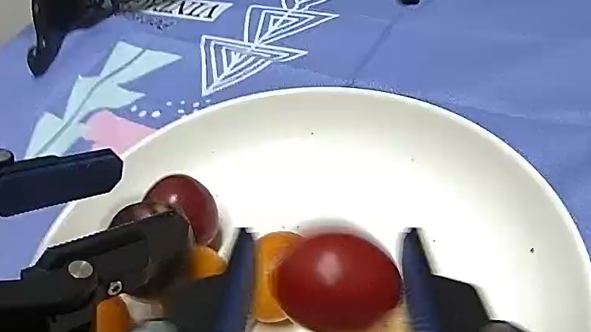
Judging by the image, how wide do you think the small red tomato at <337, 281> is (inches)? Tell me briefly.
Approximately 1.0 inches.
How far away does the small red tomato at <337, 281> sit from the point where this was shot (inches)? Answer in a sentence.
The small red tomato at <337, 281> sits about 3.9 inches away.
